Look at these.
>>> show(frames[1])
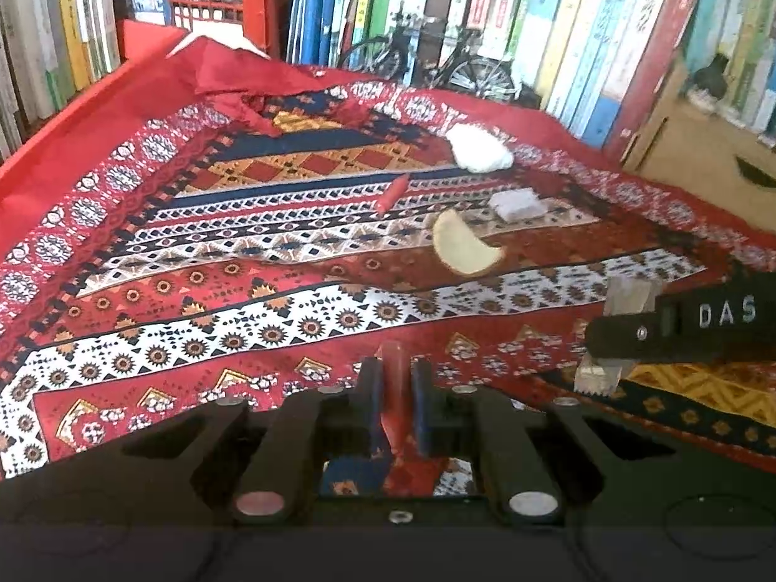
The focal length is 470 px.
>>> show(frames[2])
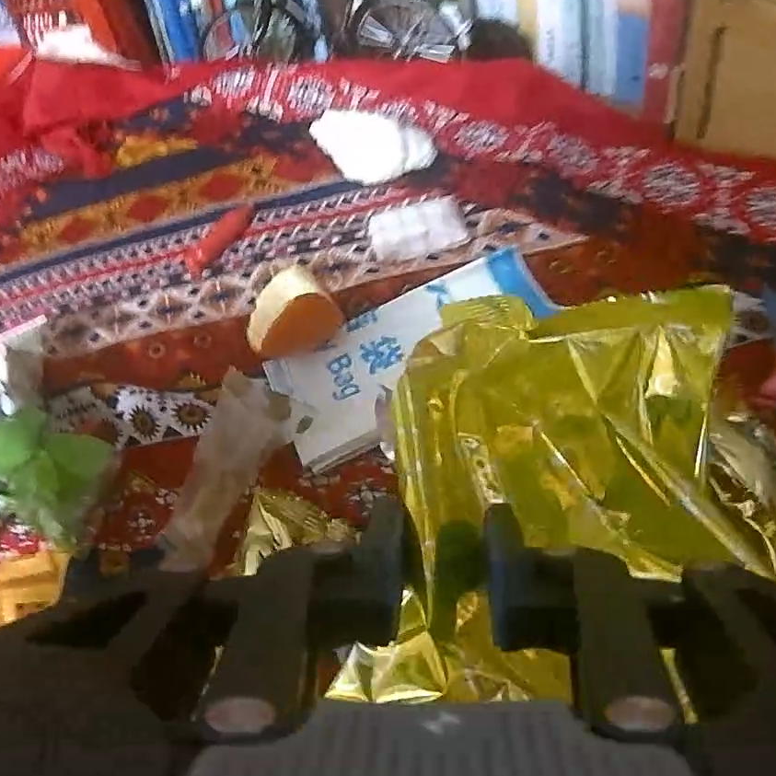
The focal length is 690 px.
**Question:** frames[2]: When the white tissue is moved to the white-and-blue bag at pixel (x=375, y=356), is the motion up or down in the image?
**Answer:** down

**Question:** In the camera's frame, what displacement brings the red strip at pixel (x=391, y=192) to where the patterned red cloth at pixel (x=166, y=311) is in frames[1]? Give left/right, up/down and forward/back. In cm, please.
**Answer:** left: 13.9; down: 8.1; back: 7.6

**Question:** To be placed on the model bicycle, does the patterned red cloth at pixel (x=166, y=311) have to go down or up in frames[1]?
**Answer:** up

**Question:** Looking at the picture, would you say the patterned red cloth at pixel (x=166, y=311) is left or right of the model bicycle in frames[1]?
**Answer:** left

